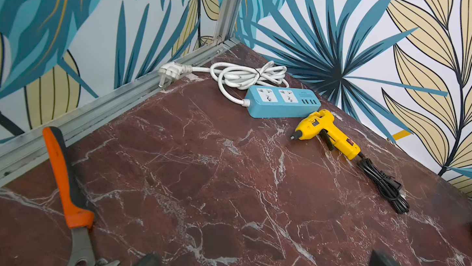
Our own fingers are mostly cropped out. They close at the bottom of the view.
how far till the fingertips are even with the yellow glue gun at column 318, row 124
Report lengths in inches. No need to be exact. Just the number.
12

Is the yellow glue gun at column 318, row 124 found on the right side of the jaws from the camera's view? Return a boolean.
true

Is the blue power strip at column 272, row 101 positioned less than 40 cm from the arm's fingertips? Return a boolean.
true

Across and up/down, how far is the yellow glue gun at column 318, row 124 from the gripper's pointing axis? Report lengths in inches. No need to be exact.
4 to the right / 3 down

